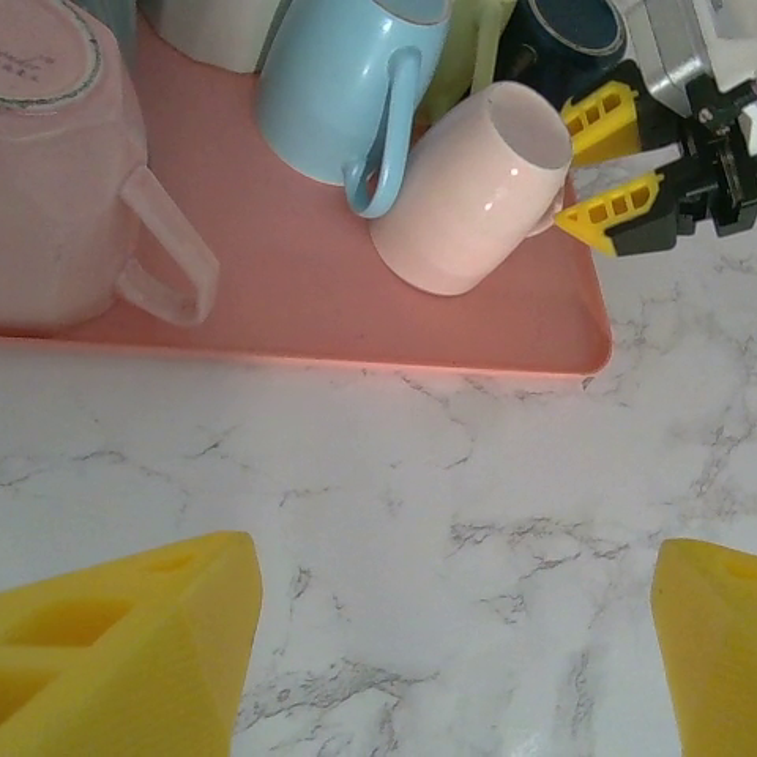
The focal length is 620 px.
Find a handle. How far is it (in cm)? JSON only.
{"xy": [402, 67], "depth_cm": 28.4}
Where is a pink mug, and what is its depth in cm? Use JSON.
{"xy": [52, 185], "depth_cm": 17.9}
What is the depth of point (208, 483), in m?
0.265
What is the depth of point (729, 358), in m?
0.505
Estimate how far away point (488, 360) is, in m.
0.367
